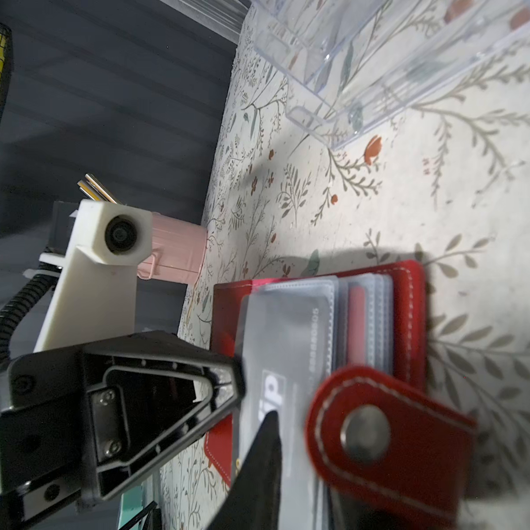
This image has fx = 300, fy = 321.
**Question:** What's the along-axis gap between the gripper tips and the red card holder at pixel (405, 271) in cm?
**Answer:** 1.3cm

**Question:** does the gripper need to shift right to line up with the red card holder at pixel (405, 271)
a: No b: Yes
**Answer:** b

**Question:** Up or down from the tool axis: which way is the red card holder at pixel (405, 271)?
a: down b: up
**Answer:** b

